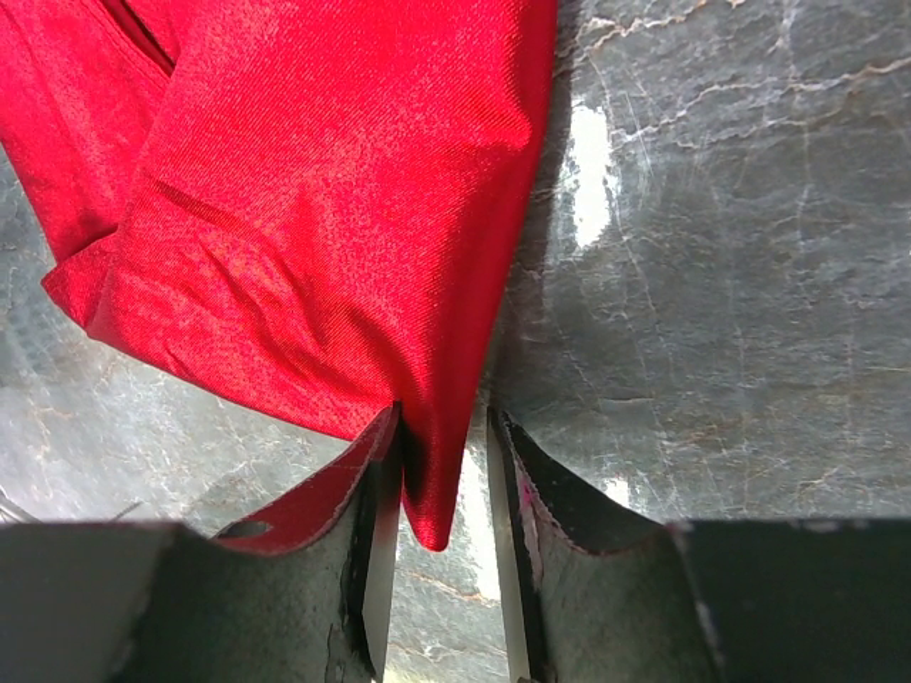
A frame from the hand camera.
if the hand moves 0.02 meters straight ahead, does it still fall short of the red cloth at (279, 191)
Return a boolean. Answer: True
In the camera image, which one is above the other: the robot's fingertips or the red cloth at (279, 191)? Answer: The red cloth at (279, 191)
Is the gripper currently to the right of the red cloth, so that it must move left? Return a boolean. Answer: True
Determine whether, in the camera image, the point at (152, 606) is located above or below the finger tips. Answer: Below
